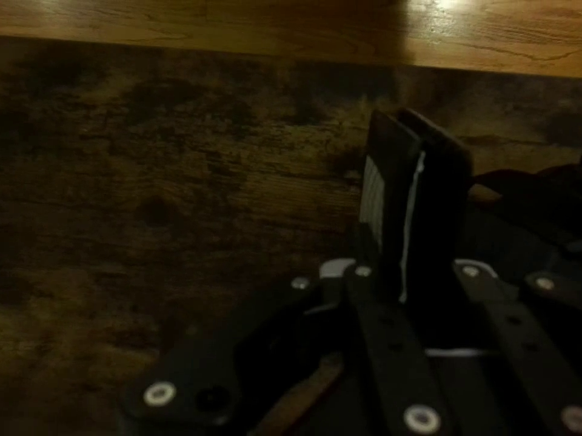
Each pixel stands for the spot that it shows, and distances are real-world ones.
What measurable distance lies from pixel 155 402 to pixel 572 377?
7.5 cm

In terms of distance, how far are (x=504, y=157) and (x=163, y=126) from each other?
0.268 m

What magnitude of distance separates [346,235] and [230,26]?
895 mm

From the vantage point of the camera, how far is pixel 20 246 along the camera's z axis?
38.7cm

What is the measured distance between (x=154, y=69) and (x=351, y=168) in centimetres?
17.2

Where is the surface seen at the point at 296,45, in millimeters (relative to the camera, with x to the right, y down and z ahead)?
(15, -420, 1079)

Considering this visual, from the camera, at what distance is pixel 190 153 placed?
360 millimetres

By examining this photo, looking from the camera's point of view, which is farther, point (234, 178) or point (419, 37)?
point (419, 37)

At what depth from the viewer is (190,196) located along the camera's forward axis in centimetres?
36.6

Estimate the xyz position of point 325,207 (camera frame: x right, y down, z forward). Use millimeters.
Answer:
(28, -9, 357)

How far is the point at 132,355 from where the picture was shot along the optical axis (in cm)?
39.4

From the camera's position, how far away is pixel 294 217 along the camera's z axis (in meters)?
0.361

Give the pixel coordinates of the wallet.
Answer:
(419, 200)

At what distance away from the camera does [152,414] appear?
0.079 meters

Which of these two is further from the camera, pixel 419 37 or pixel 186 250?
pixel 419 37

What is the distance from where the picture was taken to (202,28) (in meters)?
1.097

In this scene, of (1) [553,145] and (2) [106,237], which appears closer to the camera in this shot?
(1) [553,145]

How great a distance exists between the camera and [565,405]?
70 millimetres
